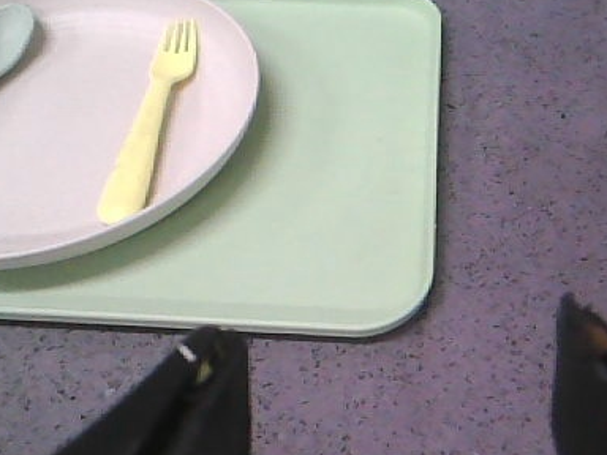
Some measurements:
is the gripper right of the fork
Answer:
Yes
what's the forward distance to the grey-green spoon from the fingertips along the gripper's axis
Answer:
About 35.9 centimetres
Let me know if the plate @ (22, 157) or the tray @ (310, 236) is nearer to the fingertips.
Answer:
The tray
Along the gripper's pointing direction, would the fork lie beyond a 20 centimetres advance?
Answer:
Yes
Tell me the sideways offset of the grey-green spoon relative to the end effector.
Answer:
23.0 centimetres left
